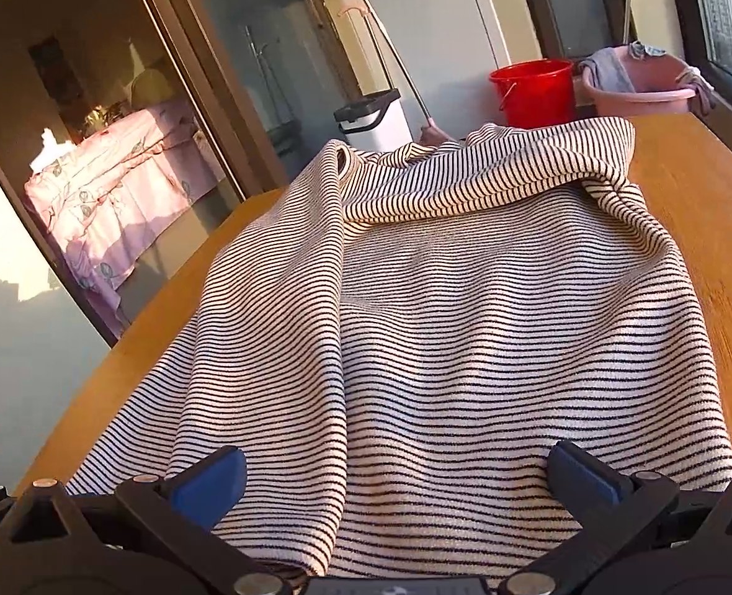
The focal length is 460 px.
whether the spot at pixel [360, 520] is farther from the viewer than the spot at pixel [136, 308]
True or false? false
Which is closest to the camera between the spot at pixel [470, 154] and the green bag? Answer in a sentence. The camera can't see the green bag from here.
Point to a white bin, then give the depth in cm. [378, 116], 149.9 cm
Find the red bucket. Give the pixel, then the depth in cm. [533, 88], 142.7 cm
